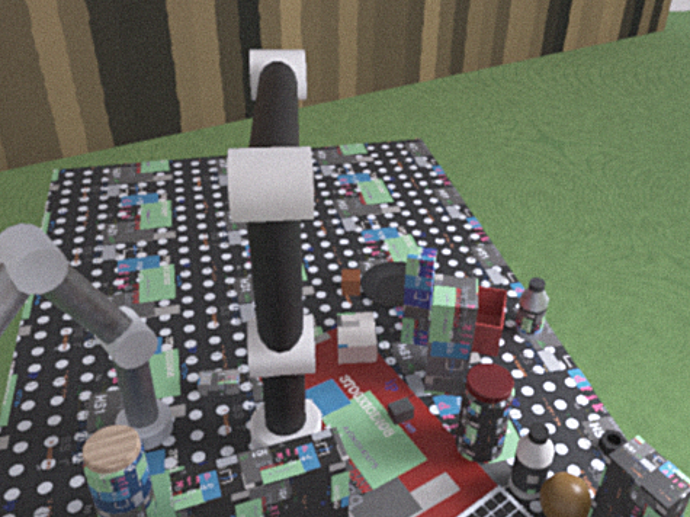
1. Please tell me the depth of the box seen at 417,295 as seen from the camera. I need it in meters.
1.3 m
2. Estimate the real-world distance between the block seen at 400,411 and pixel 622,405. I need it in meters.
1.4 m
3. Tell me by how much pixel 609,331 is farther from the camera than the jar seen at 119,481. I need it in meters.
1.6 m
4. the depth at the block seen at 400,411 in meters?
1.2 m
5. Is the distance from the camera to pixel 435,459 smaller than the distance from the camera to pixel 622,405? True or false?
True
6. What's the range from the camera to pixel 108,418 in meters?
1.2 m
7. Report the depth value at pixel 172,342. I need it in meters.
1.3 m
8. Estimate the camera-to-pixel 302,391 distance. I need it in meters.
1.1 m
